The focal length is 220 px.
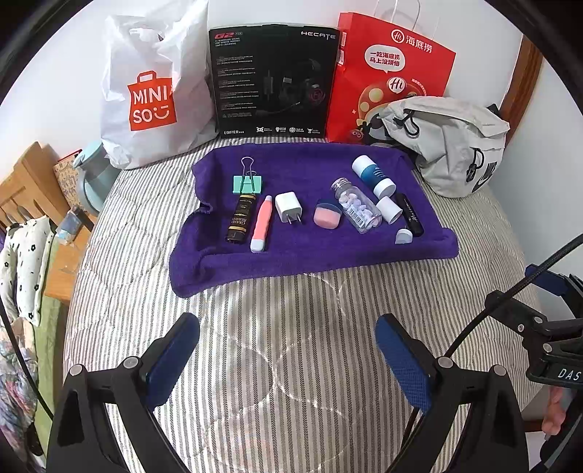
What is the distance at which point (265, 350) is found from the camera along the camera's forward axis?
0.218m

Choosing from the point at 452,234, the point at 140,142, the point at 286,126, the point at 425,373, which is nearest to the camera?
the point at 425,373

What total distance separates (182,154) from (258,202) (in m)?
0.218

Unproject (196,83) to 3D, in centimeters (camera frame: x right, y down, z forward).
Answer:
(-14.7, -27.3, 26.3)

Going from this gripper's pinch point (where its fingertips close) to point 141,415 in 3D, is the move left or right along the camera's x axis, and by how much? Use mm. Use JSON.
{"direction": "left", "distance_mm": 43}

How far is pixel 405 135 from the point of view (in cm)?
30.2

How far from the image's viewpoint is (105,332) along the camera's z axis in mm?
208

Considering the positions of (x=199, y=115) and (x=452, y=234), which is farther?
(x=199, y=115)

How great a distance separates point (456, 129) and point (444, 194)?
13.8cm

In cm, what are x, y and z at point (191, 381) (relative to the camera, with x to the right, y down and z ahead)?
(-10.2, 13.8, 19.4)

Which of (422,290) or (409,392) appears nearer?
(409,392)

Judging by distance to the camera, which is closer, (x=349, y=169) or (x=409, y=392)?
(x=409, y=392)

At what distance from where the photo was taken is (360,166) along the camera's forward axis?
325mm

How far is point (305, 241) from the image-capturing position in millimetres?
281

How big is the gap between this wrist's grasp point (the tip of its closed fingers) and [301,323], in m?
0.114

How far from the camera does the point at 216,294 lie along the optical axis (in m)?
0.247

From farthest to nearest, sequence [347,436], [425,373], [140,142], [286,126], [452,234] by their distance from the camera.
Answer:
[286,126] → [140,142] → [452,234] → [347,436] → [425,373]

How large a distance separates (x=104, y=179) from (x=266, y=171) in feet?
1.245

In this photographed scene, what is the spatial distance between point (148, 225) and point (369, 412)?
0.385 metres

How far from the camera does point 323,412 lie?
7.23 inches

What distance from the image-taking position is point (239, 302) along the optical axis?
0.799 ft

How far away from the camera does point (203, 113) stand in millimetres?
328

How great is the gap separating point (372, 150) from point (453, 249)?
0.709 feet

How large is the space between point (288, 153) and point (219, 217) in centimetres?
15.6

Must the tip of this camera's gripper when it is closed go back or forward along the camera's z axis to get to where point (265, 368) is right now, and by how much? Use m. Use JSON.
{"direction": "forward", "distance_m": 0.077}

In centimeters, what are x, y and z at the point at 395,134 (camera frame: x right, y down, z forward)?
(18.7, -20.6, 31.7)

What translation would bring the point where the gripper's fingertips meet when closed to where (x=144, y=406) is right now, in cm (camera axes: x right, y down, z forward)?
(-4.5, 1.3, -8.4)
